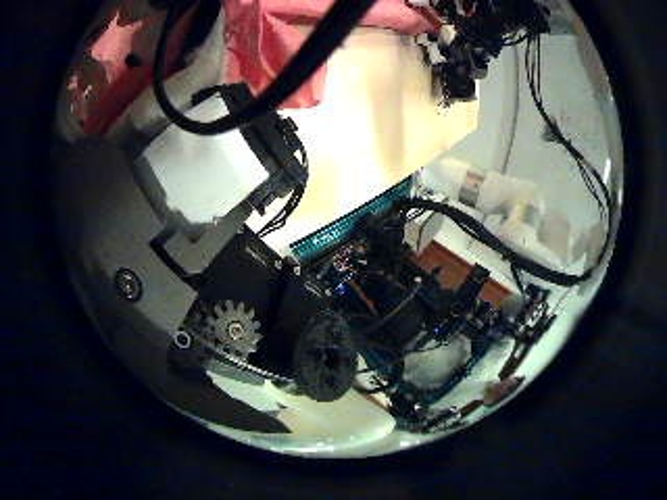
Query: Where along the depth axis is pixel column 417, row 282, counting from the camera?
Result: Around 172 mm.
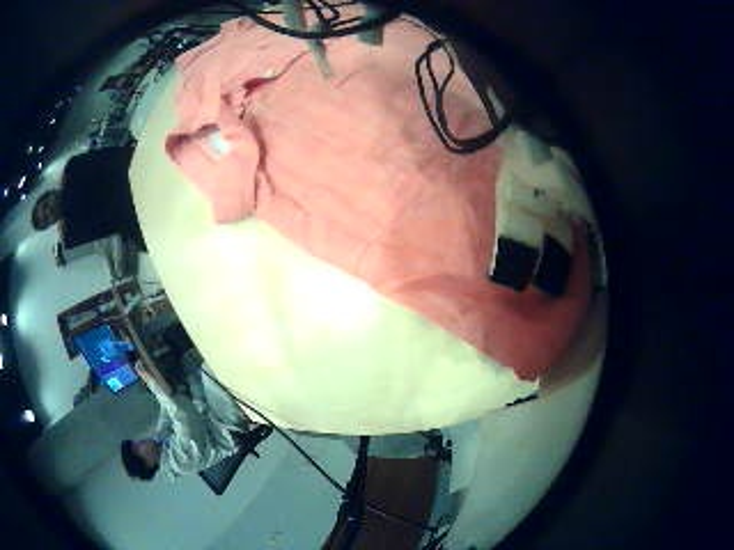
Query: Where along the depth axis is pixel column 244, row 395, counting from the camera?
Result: Around 303 mm.
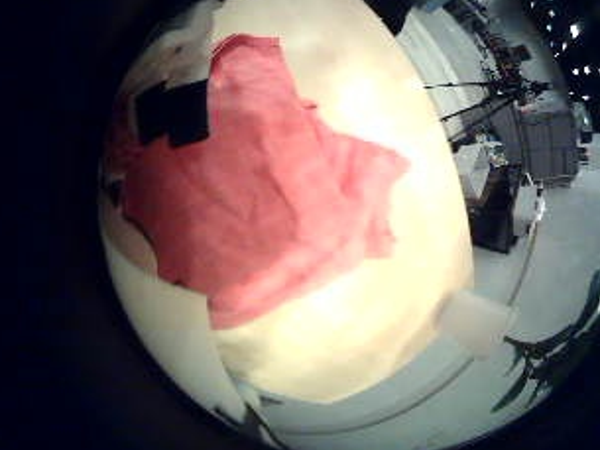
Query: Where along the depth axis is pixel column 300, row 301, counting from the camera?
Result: Around 226 mm.
